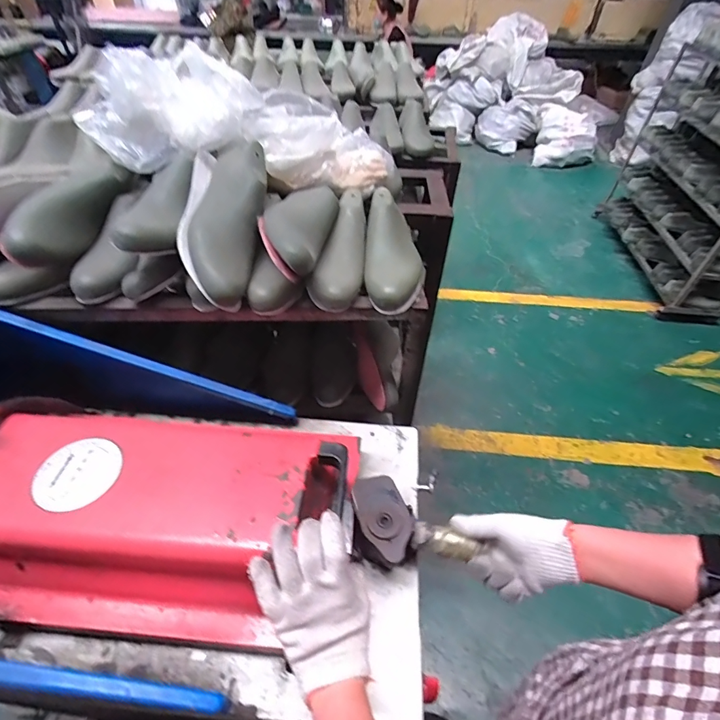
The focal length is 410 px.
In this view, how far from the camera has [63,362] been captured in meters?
0.643

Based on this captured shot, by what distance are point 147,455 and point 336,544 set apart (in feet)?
0.883

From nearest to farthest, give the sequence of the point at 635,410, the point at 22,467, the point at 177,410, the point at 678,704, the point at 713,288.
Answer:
the point at 678,704 → the point at 22,467 → the point at 177,410 → the point at 635,410 → the point at 713,288

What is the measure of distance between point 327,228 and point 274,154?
0.185 m

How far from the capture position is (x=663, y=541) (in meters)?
0.427

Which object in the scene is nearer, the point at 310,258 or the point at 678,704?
the point at 678,704

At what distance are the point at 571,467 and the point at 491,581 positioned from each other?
1357mm

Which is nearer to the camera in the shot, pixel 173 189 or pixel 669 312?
pixel 173 189

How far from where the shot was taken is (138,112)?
2.020ft

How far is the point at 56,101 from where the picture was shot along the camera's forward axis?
1137 mm

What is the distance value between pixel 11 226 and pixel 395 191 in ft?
2.056

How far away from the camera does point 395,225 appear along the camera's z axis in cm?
68.6

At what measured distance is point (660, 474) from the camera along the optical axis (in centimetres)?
165.4

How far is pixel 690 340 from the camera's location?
87.52 inches

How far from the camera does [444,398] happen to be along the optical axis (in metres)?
1.868

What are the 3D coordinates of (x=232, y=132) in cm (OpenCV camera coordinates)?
(-20.4, -36.4, 65.4)

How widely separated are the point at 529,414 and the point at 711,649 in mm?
1740

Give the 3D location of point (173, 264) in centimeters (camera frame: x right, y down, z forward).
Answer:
(-27.4, -14.0, 60.0)

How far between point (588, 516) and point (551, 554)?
51.59 inches

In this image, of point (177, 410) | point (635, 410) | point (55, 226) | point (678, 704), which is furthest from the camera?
point (635, 410)

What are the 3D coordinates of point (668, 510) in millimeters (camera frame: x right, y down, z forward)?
(1155, 564, 1529)

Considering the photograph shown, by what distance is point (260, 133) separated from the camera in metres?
0.692
